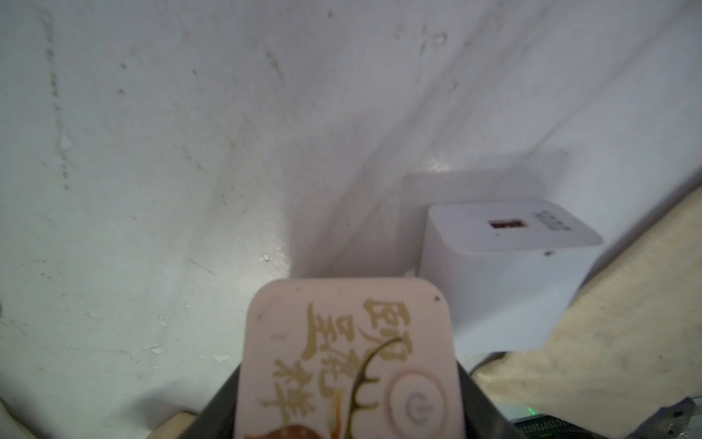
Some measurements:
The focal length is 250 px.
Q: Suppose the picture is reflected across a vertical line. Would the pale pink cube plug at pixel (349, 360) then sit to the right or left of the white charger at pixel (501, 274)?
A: right
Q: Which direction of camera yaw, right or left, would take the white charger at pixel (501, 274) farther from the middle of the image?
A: left
